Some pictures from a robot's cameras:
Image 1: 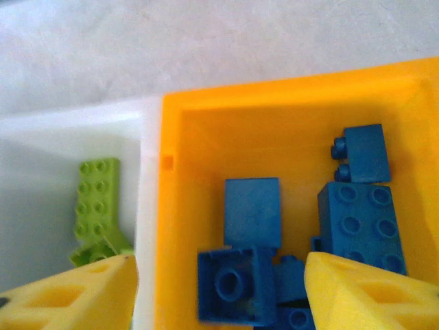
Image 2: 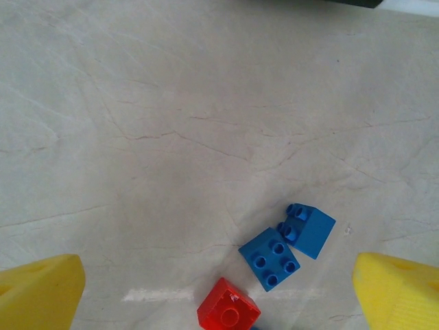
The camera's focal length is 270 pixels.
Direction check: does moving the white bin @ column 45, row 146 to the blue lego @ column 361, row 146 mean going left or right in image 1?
right
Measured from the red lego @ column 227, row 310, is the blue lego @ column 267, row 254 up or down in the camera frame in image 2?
up
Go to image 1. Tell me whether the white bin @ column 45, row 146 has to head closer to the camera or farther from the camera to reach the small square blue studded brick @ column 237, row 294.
closer
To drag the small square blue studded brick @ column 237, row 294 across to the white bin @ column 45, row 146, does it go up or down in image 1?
up
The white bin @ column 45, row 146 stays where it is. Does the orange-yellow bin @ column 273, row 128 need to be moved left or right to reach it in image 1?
left
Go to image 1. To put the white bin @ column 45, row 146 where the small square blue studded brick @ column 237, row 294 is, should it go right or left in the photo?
right
